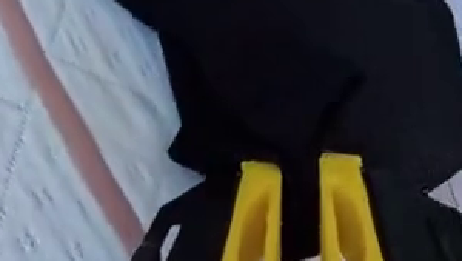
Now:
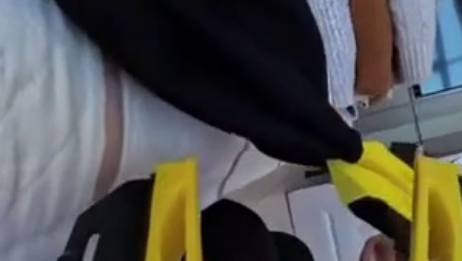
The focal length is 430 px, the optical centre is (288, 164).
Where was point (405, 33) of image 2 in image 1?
out of view
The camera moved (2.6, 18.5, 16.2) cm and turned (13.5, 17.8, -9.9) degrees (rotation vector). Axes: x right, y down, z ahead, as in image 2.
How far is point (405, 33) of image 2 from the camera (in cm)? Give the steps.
Same point in image 1: out of view, so can't triangulate
Estimated depth ≈ 63.8 cm
